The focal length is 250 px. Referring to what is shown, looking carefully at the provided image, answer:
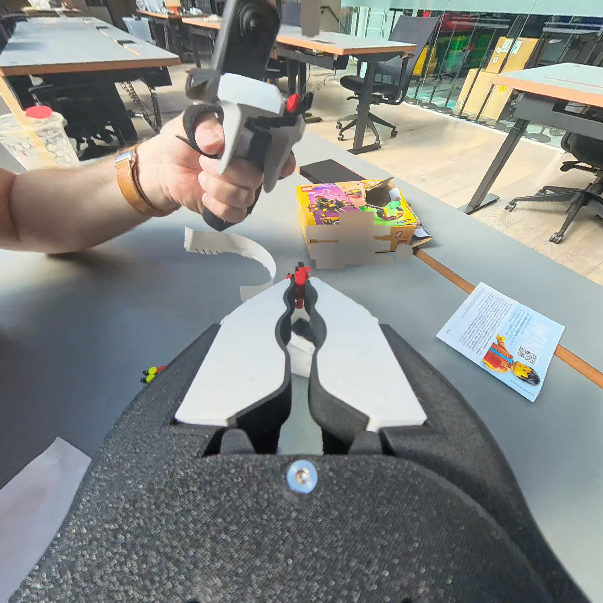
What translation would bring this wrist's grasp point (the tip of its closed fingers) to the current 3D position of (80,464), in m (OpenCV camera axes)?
(-0.181, 0.144, 0.065)

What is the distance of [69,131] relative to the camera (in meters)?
1.695

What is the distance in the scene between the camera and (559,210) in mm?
1840

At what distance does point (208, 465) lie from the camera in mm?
51

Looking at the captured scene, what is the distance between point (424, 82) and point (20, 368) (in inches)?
193.14

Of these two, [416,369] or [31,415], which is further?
[31,415]

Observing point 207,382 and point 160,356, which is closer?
point 207,382

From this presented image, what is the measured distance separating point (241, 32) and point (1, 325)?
15.76 inches

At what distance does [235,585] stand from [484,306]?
38.3 cm

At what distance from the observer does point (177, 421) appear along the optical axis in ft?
0.205

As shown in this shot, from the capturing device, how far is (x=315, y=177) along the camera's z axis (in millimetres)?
552

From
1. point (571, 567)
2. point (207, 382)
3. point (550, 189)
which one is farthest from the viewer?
point (550, 189)

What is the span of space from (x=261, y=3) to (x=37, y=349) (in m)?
0.397

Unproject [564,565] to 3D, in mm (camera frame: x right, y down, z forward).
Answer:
(187, 187, 180)

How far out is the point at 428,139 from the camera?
2786 millimetres

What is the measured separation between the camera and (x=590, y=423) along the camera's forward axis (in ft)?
0.789

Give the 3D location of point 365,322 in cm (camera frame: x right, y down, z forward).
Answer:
(2.4, 0.8, 9.6)

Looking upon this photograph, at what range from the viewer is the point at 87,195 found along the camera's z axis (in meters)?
0.286

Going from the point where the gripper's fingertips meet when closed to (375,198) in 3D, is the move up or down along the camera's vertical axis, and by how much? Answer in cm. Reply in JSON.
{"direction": "up", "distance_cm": 17.0}

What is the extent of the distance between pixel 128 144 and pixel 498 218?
244.2cm

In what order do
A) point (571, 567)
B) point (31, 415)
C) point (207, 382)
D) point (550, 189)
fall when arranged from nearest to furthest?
point (207, 382)
point (571, 567)
point (31, 415)
point (550, 189)

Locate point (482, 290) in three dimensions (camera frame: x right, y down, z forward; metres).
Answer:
(0.248, -0.015, 0.347)

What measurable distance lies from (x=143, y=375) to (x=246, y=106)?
25.6 cm

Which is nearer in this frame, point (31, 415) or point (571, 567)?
point (571, 567)

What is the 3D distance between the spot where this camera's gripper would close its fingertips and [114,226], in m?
0.294

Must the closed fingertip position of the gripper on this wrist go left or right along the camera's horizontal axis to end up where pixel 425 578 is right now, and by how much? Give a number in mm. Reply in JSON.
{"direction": "right", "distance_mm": 19}

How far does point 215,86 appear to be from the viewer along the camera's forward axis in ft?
0.553
